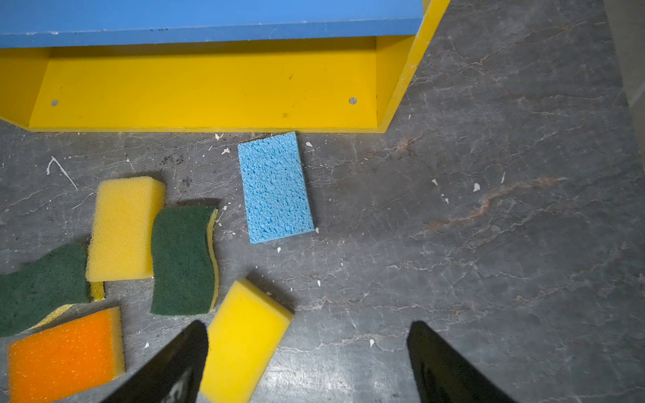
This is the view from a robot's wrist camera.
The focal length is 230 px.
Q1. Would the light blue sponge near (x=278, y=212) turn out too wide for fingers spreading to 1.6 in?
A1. Yes

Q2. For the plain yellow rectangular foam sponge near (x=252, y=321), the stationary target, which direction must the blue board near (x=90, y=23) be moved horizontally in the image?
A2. right

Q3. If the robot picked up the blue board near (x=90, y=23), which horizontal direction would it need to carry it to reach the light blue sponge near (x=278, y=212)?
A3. right

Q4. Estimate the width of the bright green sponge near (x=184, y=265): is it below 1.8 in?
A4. No

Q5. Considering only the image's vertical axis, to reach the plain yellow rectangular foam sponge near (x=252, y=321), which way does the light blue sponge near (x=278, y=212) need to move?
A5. down

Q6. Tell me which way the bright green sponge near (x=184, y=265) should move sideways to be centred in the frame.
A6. right

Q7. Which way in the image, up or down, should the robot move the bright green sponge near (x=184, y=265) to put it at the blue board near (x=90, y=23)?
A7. up

